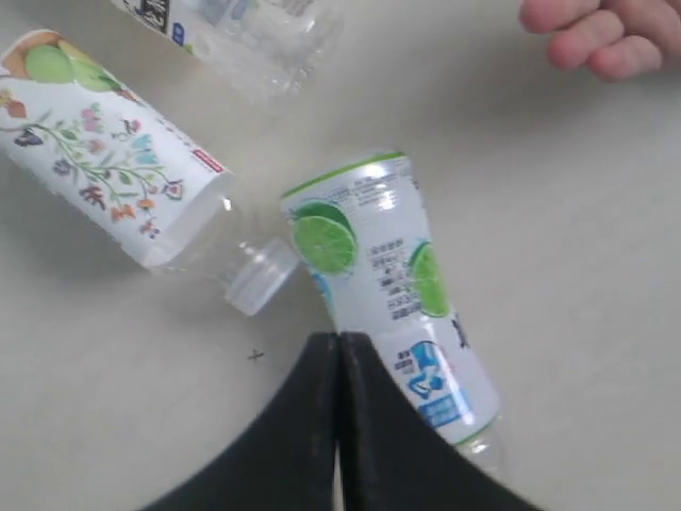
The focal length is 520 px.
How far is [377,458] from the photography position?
0.230ft

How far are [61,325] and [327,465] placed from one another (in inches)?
11.08

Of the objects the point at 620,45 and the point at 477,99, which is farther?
the point at 477,99

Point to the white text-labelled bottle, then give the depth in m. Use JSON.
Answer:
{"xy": [246, 26], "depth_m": 0.246}

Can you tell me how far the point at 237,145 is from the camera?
305mm

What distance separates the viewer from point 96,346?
0.302 meters

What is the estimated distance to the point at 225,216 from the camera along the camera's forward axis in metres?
0.258

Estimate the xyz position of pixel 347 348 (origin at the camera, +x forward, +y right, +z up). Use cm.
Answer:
(10.6, 0.2, -2.4)

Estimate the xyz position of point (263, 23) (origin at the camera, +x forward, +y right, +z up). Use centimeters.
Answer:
(24.4, -3.5, 9.6)

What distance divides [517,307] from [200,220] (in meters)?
0.185

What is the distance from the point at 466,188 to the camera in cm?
30.6

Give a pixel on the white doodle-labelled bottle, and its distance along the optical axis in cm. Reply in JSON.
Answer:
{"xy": [108, 160], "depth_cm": 24.1}

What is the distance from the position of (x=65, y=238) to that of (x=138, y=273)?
46 millimetres

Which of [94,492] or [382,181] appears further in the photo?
[94,492]

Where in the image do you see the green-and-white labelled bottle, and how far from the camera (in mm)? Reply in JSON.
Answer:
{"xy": [388, 277], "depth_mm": 239}

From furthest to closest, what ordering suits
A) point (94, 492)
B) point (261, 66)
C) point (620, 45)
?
point (94, 492) → point (261, 66) → point (620, 45)

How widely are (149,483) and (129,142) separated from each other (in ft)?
0.637

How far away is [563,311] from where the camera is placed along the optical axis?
30.6cm

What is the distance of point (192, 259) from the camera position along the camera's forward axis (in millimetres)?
260

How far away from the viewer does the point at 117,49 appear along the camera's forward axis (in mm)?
305
